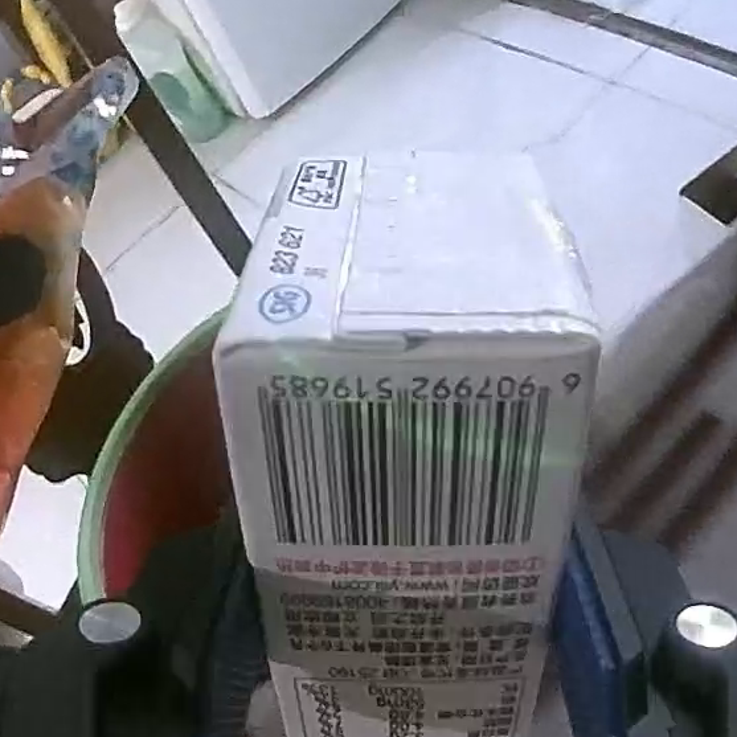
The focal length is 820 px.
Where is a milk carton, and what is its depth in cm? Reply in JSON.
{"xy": [404, 441], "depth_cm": 8.4}
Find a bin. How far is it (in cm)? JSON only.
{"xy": [152, 441], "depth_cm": 47.3}
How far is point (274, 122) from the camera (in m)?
1.721
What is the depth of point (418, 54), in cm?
171.2
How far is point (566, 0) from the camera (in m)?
1.671
